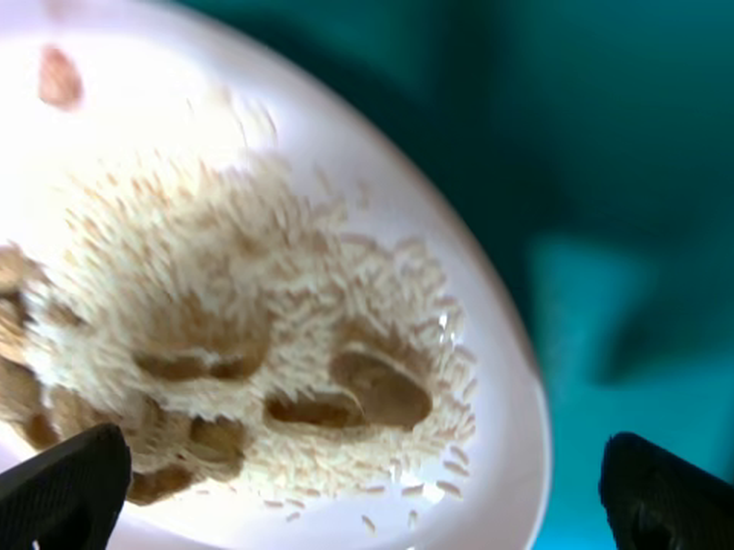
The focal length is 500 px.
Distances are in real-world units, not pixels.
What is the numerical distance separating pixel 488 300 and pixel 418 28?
0.05 metres

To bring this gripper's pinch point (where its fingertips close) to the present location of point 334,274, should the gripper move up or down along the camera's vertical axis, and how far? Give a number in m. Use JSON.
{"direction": "up", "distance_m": 0.034}

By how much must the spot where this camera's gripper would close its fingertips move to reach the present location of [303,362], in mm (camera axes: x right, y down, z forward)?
(-13, -15, 15)

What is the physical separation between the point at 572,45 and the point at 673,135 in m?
0.02

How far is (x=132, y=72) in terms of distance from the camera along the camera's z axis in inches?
3.77

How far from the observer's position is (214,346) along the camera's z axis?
109mm

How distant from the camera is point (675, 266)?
0.09 m

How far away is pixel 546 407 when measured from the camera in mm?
112

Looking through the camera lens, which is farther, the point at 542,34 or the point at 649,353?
the point at 649,353

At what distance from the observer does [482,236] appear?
0.10 meters

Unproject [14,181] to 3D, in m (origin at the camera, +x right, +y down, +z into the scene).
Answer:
(-0.082, -0.022, 0.114)

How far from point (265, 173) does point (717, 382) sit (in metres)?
0.10

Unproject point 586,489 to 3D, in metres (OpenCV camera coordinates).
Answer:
(0.054, 0.053, 0.122)

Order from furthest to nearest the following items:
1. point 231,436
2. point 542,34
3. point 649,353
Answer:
point 231,436
point 649,353
point 542,34

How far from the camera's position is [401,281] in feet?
0.34

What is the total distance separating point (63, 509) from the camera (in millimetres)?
76

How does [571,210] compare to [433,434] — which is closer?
[571,210]

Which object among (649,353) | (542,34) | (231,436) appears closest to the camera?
(542,34)

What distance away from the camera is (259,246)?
4.03 inches

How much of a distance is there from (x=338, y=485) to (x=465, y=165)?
0.09m

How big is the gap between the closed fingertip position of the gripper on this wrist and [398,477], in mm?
41

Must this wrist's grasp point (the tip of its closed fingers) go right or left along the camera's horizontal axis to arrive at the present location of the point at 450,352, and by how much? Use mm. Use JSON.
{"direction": "right", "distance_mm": 19}

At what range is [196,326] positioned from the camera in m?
0.11

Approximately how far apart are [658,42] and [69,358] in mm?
135

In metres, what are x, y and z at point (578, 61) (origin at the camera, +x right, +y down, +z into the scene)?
(0.035, -0.035, 0.081)

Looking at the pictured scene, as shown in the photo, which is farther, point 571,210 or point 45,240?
point 45,240

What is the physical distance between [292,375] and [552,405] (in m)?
0.06
